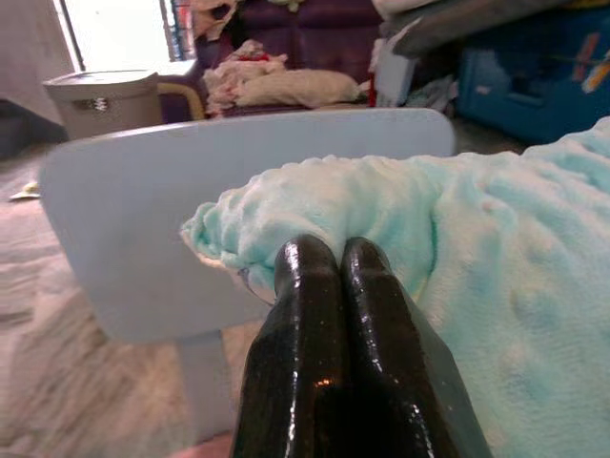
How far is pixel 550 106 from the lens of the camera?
822mm

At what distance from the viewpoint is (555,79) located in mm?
808

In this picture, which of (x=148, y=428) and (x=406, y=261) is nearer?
(x=406, y=261)

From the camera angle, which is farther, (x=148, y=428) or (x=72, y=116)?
(x=72, y=116)

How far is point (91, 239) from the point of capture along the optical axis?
0.33 m

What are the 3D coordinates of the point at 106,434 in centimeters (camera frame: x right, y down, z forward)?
(-42.2, 42.6, 80.4)

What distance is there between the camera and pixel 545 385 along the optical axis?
0.09m

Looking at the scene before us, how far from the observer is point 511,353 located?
93mm

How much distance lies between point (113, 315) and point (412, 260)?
1.054 ft

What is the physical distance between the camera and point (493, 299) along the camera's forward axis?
0.10 meters

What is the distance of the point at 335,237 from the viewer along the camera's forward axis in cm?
10.4

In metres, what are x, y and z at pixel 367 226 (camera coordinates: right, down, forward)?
(0.018, -0.001, 0.117)

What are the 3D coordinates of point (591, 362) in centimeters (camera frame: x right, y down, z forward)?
(6.4, 3.0, 8.7)

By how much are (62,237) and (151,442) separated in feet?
2.12

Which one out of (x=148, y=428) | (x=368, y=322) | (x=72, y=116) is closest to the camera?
(x=368, y=322)

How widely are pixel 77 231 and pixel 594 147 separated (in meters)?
0.35

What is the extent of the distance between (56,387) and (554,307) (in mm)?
1089

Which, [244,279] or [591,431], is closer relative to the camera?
[591,431]

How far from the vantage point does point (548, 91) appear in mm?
825

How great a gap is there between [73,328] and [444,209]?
120.1 cm

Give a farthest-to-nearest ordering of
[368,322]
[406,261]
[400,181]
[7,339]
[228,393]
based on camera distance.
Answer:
[7,339], [228,393], [400,181], [406,261], [368,322]

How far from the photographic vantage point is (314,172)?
0.437 feet

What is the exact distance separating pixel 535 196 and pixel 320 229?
75 millimetres
